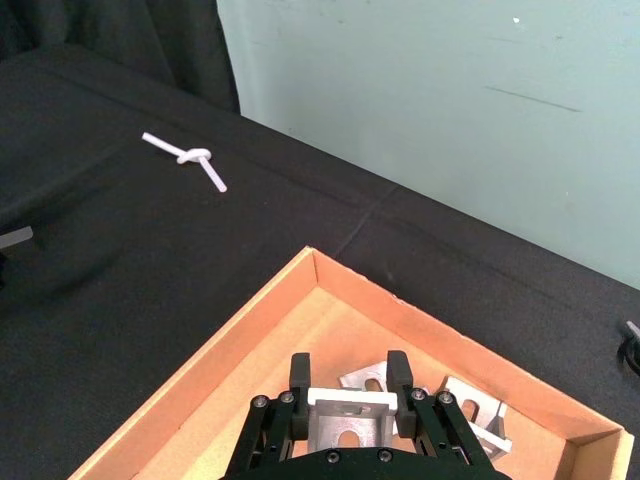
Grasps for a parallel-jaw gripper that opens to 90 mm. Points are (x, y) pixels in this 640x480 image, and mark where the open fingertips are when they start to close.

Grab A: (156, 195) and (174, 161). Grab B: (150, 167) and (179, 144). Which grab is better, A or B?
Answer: B

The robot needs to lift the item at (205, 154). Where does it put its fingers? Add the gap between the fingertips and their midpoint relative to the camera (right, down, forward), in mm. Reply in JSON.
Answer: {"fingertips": [[186, 179], [198, 144]], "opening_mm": 54, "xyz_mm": [-125, -79, 388]}

